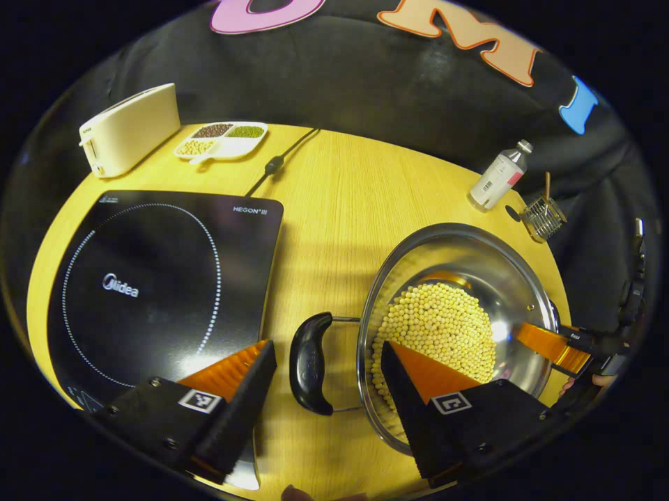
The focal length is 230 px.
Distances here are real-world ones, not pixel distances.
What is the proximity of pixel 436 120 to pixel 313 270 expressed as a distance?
0.407 m

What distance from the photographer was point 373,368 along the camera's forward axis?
6.45 inches

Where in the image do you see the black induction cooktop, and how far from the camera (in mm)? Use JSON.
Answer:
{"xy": [156, 278], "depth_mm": 134}

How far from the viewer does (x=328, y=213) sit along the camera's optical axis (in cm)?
26.7

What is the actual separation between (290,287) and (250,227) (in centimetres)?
7.5

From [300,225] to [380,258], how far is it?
10.0cm

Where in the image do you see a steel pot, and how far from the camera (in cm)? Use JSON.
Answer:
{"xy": [476, 278], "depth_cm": 22.5}

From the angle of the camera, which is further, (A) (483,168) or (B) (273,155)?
(A) (483,168)

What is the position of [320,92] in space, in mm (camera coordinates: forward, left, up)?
(313, 24, 335)

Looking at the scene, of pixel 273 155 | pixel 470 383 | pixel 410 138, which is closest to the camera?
pixel 470 383

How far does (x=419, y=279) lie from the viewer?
219 millimetres

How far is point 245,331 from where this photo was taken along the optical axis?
0.133 metres

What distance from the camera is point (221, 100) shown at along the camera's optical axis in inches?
12.61

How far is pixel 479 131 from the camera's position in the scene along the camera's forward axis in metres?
0.332

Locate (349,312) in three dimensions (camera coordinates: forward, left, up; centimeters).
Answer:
(20.5, -1.5, -6.8)

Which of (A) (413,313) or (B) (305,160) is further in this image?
(B) (305,160)

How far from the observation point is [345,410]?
0.487 ft

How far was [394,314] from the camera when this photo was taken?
19.8cm

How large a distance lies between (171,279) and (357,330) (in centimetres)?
16.9

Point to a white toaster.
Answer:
[128, 128]
